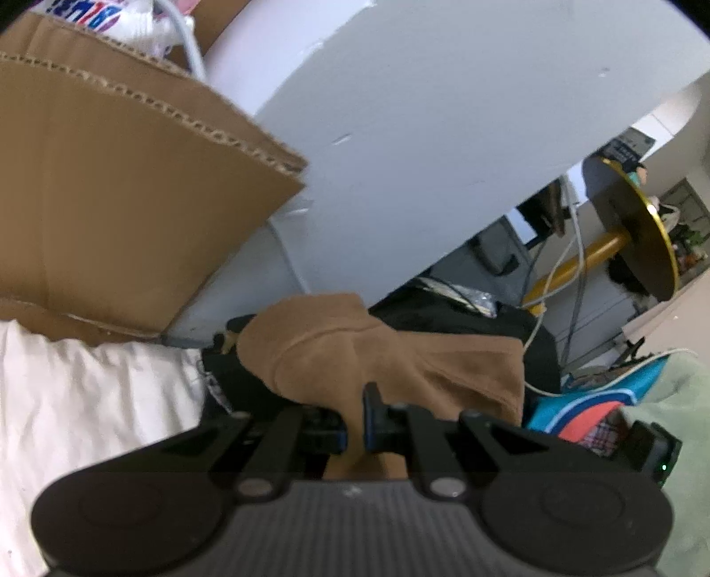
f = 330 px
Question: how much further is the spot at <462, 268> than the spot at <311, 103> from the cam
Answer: 0.428 m

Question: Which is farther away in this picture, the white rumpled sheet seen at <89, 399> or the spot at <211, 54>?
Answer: The spot at <211, 54>

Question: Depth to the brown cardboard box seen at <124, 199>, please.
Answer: 0.116 m

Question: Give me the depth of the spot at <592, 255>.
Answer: 0.851 m

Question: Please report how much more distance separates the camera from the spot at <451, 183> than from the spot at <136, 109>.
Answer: 0.148 m

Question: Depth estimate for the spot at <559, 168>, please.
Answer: 0.235 m

